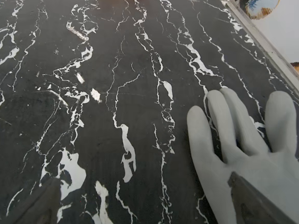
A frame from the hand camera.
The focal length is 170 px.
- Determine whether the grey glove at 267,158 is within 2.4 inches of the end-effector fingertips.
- No.
